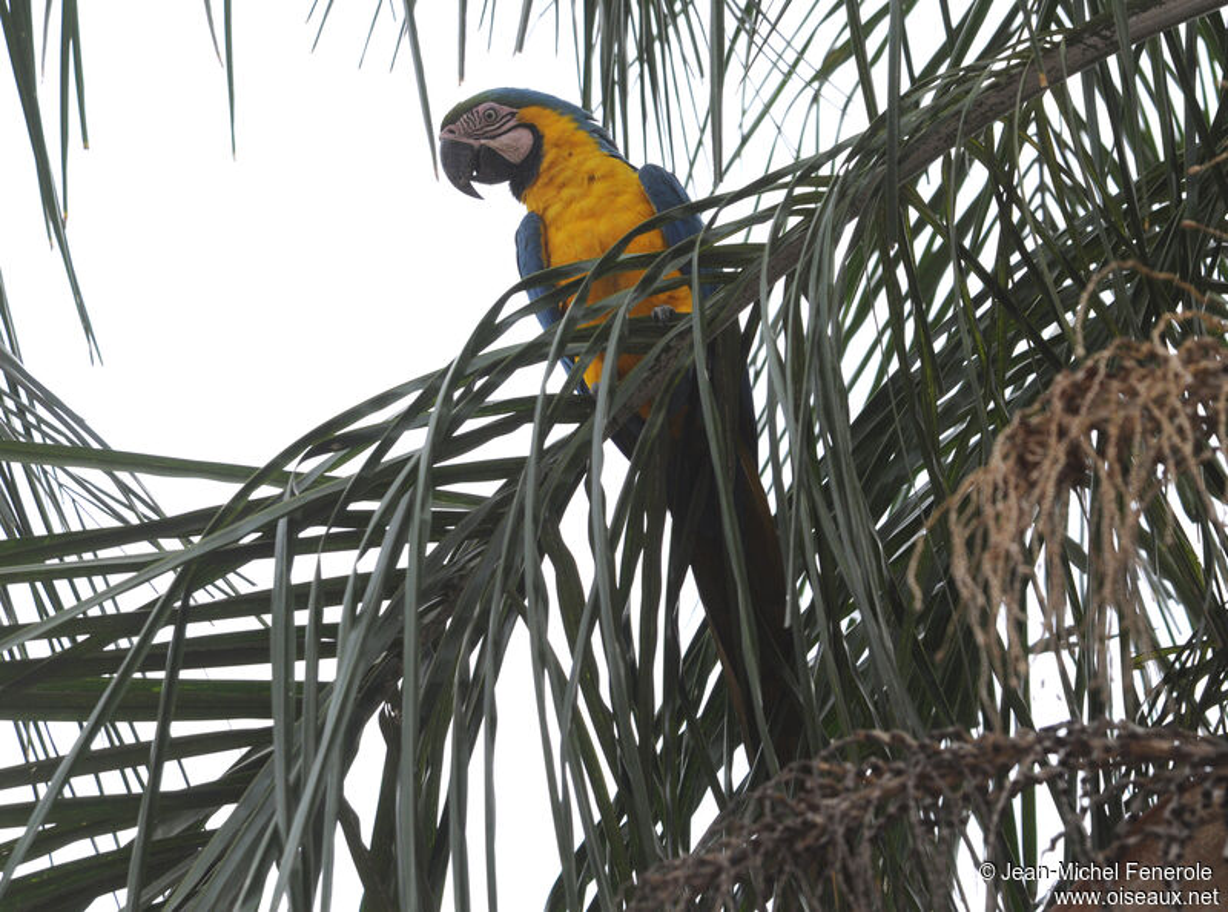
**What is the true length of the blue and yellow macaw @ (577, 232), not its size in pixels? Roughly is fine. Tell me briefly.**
Somewhere around 0.8 m.

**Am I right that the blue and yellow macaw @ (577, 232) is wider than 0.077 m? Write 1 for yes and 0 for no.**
1

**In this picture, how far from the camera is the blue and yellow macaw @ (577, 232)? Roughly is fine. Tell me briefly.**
Looks like 2.4 m.

